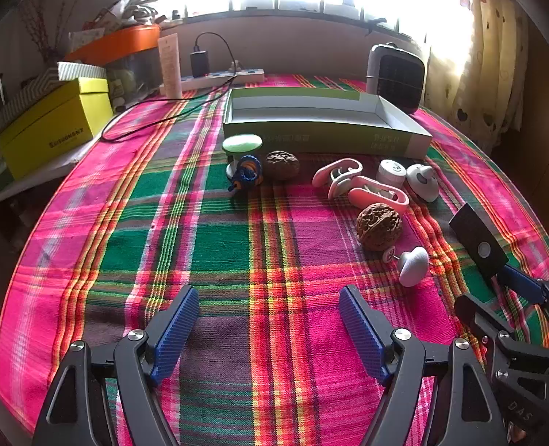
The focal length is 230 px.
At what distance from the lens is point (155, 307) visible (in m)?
0.11

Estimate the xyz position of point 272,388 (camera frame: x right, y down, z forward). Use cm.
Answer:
(-0.1, 7.8, 8.5)

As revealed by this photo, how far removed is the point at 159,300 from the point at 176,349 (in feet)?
0.15

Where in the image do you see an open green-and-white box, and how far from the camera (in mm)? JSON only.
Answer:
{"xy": [324, 128], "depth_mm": 198}

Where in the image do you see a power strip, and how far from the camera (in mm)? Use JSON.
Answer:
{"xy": [225, 78], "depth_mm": 434}

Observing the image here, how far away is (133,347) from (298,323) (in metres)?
0.08

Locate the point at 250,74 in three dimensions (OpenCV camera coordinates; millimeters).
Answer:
(-52, -341, 433)

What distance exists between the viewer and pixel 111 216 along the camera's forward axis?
160 millimetres

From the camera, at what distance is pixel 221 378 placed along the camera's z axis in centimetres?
8.7

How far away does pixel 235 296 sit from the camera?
0.12 m

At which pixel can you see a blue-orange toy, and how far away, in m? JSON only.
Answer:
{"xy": [247, 172], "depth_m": 0.168}

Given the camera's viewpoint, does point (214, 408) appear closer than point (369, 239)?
Yes

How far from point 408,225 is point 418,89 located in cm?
34.5

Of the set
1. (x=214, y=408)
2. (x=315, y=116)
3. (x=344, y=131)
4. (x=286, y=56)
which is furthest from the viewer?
(x=286, y=56)

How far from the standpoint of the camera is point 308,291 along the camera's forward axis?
4.78 inches

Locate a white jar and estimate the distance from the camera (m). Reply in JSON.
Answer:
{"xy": [391, 172], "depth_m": 0.174}

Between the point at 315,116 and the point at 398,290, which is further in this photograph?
the point at 315,116

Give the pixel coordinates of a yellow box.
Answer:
[54,128]

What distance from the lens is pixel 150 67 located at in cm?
48.9

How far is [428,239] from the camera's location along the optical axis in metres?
0.15

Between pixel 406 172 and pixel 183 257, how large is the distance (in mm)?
197

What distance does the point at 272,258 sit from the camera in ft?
0.45

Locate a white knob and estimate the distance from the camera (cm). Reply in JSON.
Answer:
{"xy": [413, 265], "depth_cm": 11.0}
